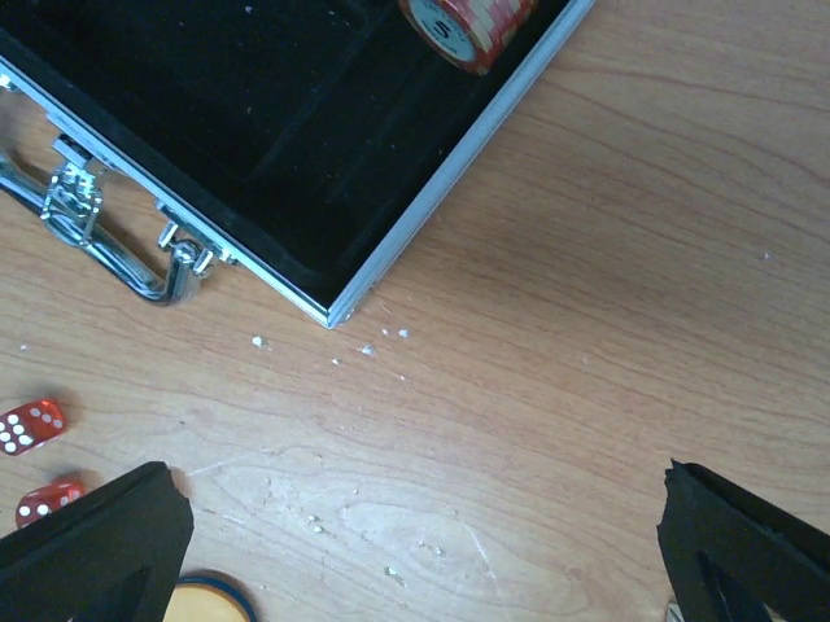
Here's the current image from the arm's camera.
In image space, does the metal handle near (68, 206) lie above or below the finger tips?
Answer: Above.
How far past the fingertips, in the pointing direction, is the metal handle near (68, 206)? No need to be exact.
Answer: 0.10 metres.
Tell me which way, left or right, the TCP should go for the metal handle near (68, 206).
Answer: Left.
